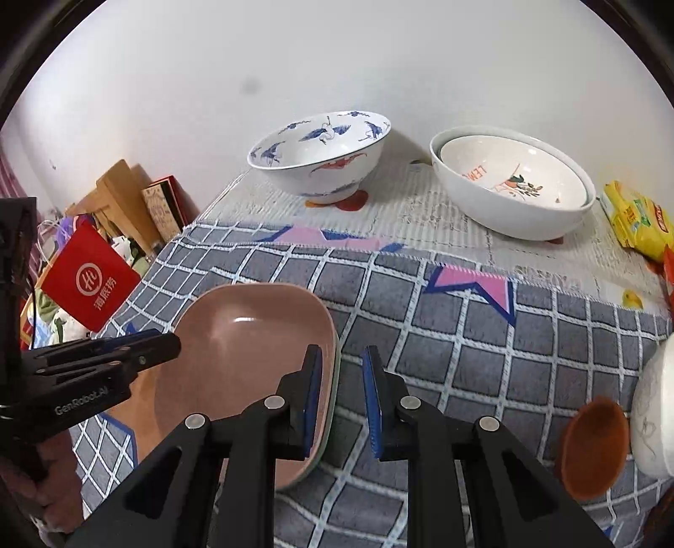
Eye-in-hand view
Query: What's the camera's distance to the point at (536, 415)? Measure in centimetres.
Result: Looks like 12.6 centimetres.
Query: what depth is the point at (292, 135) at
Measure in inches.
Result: About 13.1 inches from the camera.
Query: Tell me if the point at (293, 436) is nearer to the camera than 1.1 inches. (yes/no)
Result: No.
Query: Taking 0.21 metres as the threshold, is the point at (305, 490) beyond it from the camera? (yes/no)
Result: No.
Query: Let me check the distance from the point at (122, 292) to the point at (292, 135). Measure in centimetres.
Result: They're about 61.2 centimetres apart.
